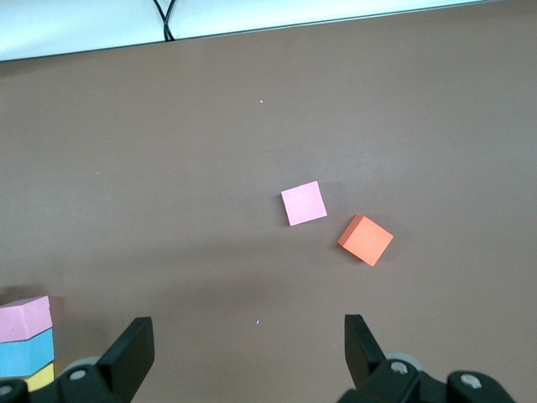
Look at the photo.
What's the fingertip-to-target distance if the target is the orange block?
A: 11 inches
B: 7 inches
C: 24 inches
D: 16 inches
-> D: 16 inches
